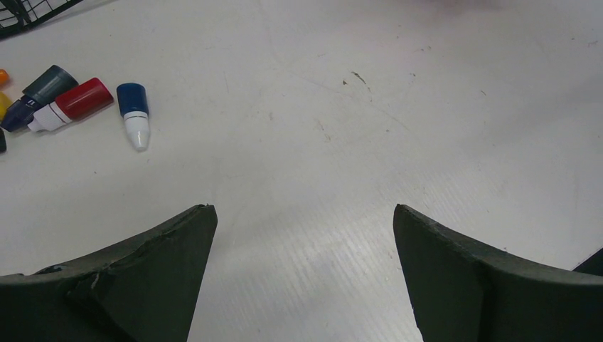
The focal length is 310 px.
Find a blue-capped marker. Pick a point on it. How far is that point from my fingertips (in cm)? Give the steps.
Where the fingertips would meet: at (302, 212), depth: about 14.9 cm
Blue-capped marker: at (131, 90), depth: about 23.7 cm
Forward = object depth - fingertip depth = 23.7 - 14.9 = 8.8 cm
Right of the fingertips: about -13.4 cm
Down from the fingertips: about -8.3 cm
Straight-line distance = sqrt(forward^2 + right^2 + down^2) = sqrt(8.8^2 + (-13.4)^2 + (-8.3)^2) = 18.1 cm
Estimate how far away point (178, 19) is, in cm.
29.1
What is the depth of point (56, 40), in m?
0.266
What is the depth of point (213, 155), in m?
0.247
